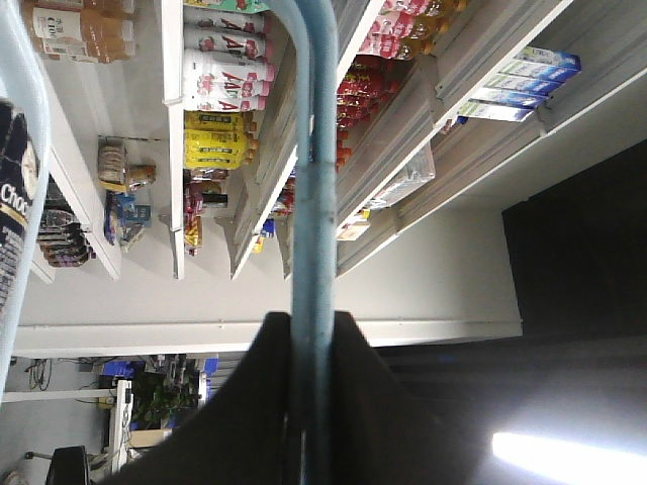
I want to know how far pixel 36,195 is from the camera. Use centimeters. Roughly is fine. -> 23 centimeters
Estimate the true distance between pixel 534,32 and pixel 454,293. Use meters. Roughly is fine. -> 2.45 meters
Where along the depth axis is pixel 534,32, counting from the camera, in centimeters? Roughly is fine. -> 85 centimeters
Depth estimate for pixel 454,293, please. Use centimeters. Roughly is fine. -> 312 centimeters
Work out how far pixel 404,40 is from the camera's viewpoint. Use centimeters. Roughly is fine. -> 106 centimeters
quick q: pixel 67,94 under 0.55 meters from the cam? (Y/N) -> N
